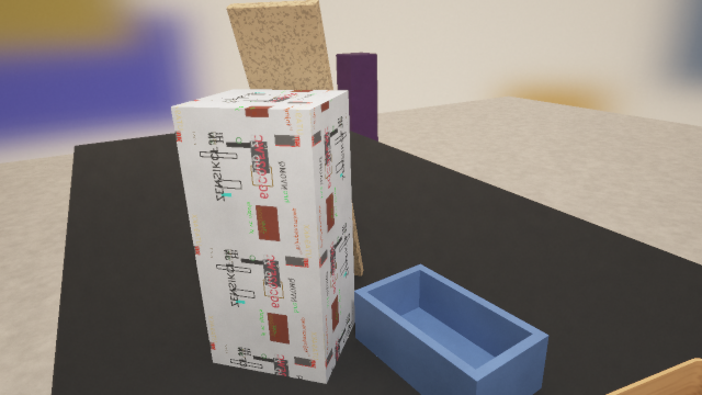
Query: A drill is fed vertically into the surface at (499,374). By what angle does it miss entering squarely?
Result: 89°
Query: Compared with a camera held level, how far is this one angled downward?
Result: 21°
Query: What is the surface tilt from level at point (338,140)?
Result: 90°
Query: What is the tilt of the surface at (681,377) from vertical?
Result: 0°
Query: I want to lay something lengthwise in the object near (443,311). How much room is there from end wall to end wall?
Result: 4.1 in
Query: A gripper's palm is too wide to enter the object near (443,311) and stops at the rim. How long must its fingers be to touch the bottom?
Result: 1.4 in
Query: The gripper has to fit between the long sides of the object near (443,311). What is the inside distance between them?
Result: 2.1 in
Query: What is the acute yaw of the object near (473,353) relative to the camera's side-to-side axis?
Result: 55°
